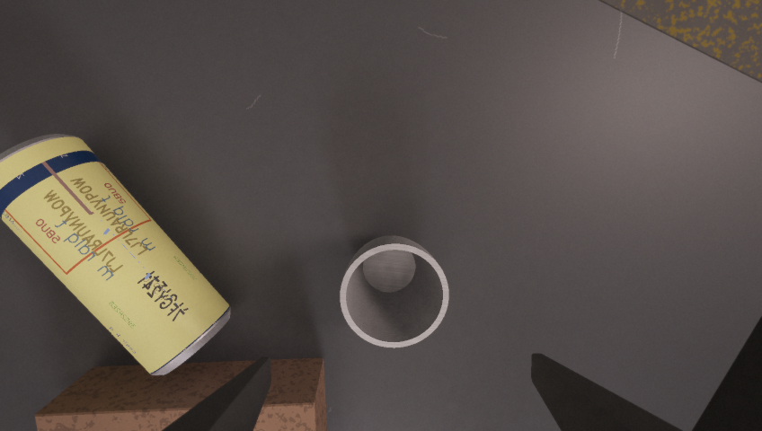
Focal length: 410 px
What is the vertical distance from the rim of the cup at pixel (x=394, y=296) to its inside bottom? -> 5.2 cm.
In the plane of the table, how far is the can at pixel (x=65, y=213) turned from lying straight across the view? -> 53°.
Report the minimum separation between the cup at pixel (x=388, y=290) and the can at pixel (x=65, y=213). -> 7.0 cm.
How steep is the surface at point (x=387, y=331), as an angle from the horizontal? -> 87°.
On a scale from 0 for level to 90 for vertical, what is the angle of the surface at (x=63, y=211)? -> 25°.
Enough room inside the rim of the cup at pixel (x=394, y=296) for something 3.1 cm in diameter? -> Yes.
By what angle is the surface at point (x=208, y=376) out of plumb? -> 0°.
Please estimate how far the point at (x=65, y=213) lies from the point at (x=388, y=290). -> 17.7 cm.
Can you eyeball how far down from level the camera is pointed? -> 80°.
